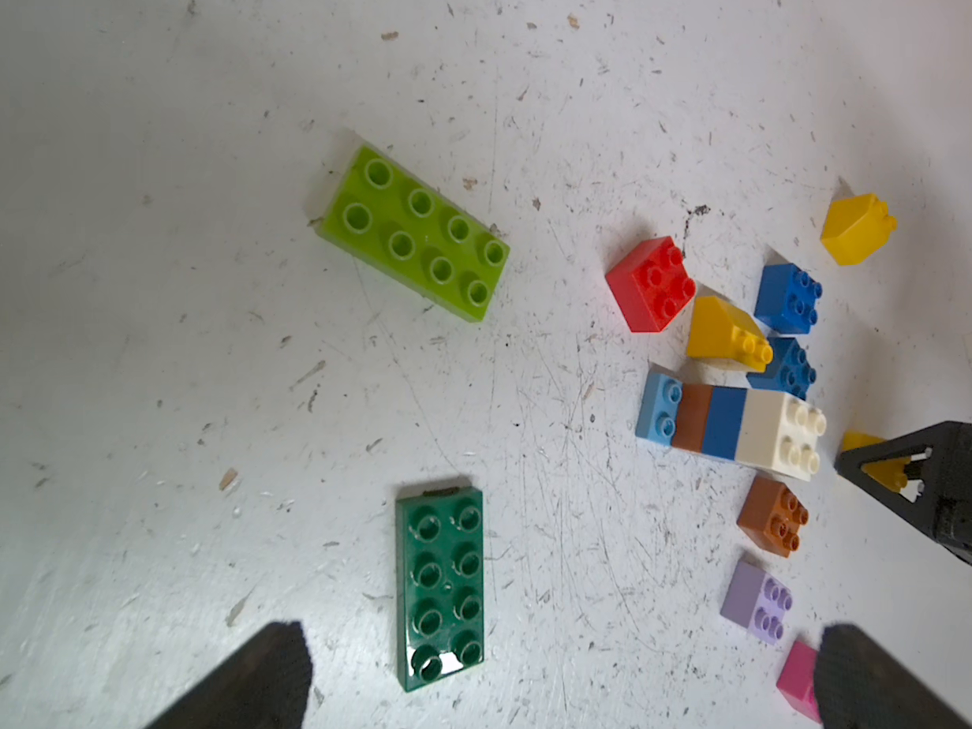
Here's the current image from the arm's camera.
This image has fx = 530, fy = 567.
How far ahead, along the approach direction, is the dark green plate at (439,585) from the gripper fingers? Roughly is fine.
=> Approx. 75 millimetres.
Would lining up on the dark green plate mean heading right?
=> no
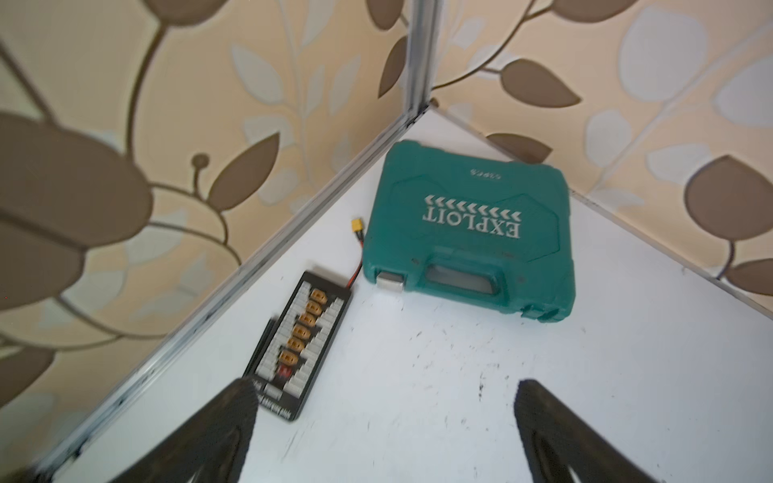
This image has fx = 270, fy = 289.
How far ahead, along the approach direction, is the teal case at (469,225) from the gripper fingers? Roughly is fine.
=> Approx. 234 millimetres.
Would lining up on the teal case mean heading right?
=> yes
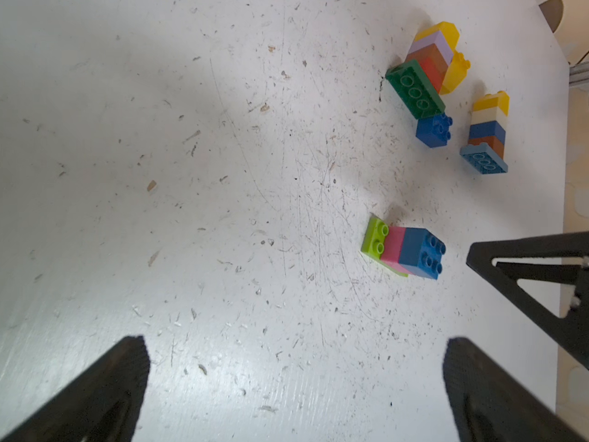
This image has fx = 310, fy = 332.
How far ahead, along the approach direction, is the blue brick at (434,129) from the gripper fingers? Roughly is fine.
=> Approx. 252 millimetres.
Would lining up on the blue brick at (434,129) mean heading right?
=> yes
